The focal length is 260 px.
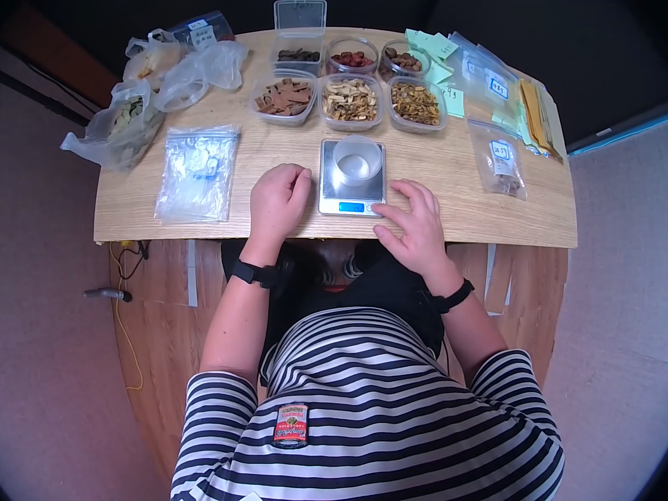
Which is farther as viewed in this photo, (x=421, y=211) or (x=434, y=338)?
(x=434, y=338)

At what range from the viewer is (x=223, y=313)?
13.71 inches

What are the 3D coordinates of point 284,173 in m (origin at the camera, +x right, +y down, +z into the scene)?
(-0.070, -0.110, 0.353)

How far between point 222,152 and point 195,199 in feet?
0.318

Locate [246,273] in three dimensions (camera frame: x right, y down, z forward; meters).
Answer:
(-0.125, 0.033, 0.352)

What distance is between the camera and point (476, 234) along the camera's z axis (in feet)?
1.397

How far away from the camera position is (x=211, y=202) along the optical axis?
1.315 ft

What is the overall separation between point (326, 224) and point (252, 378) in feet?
0.911

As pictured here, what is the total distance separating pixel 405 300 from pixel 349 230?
0.826 feet

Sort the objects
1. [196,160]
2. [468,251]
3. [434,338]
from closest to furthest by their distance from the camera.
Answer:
[196,160]
[434,338]
[468,251]

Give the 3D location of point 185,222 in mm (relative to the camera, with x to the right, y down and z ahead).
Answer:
(-266, -52, 406)

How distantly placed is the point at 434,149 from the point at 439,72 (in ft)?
0.620

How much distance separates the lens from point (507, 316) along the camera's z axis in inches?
45.72

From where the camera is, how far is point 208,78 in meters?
0.375

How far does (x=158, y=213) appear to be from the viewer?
40.2 centimetres

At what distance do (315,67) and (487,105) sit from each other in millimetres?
378

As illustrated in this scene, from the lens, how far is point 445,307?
399mm

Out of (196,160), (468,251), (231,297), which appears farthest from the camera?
(468,251)

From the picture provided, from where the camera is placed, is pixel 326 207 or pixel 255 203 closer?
pixel 255 203

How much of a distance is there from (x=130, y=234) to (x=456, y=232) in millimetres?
647

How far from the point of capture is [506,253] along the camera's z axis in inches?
44.93

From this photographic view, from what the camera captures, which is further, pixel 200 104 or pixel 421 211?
pixel 200 104

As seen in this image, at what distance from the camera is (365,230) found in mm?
423
